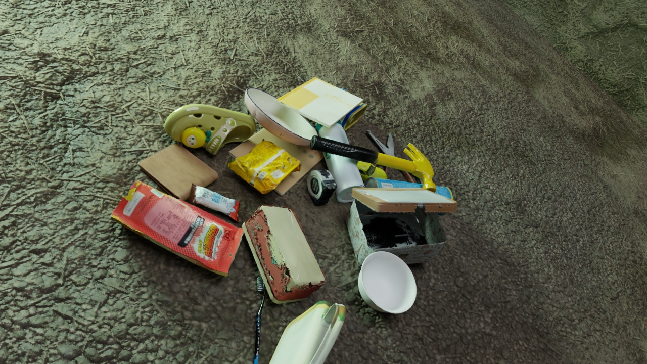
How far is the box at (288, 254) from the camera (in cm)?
81.6
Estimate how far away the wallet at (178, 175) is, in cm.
88.2
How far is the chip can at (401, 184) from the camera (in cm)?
107.2
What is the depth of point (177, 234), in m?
0.748
